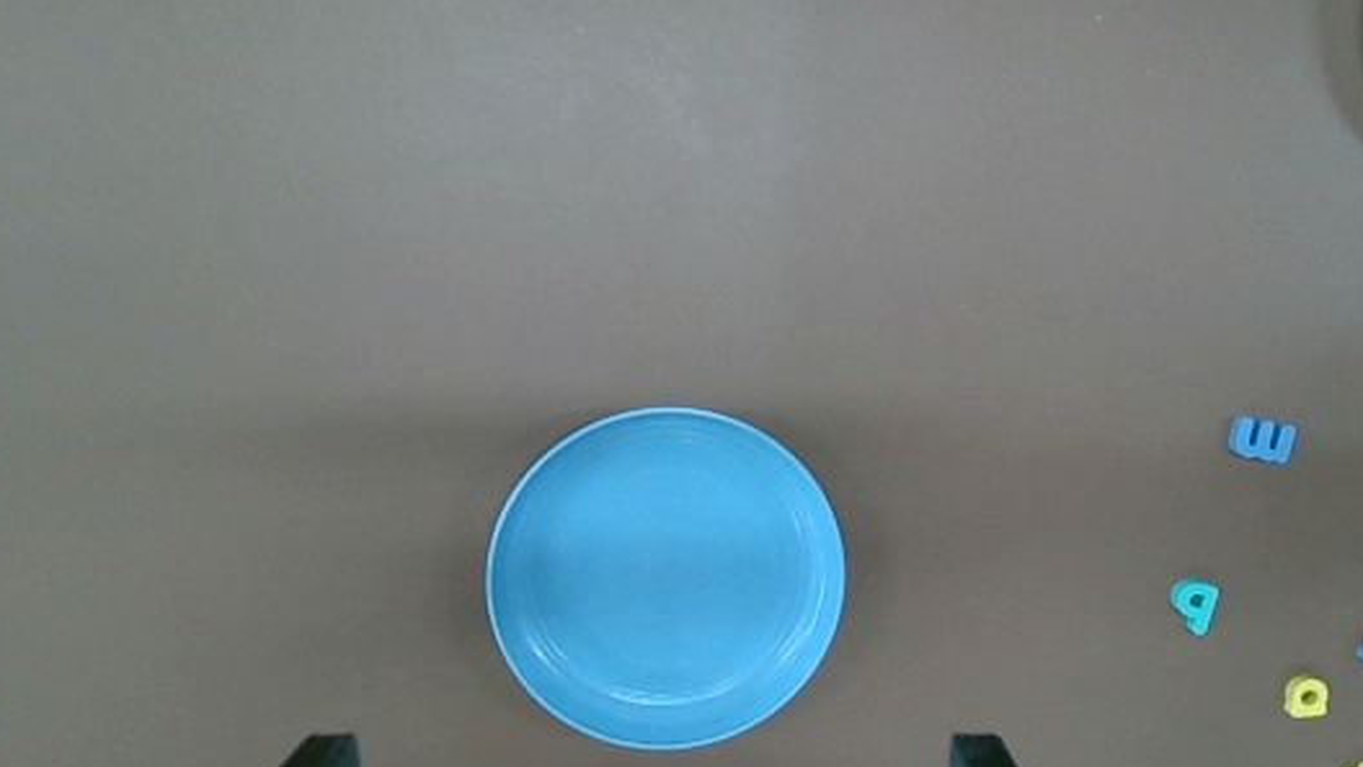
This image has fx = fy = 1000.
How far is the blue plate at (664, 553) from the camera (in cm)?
55.5
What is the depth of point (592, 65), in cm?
53.2
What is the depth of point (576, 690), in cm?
56.9
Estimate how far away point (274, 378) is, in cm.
54.0
